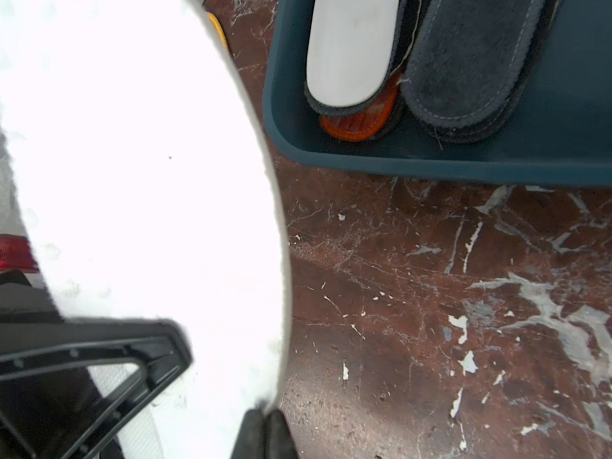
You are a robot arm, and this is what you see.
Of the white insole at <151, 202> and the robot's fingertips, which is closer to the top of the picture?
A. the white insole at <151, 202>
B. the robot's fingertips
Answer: A. the white insole at <151, 202>
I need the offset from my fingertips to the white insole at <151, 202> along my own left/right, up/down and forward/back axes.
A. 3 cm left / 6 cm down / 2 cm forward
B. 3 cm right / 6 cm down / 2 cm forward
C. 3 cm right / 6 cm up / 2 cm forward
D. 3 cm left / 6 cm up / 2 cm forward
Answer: D. 3 cm left / 6 cm up / 2 cm forward
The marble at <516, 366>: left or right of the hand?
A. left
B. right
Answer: B. right
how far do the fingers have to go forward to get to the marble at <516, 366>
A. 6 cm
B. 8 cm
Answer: B. 8 cm
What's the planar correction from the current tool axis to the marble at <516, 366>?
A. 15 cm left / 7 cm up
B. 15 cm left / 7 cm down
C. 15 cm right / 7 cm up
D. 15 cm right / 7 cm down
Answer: D. 15 cm right / 7 cm down
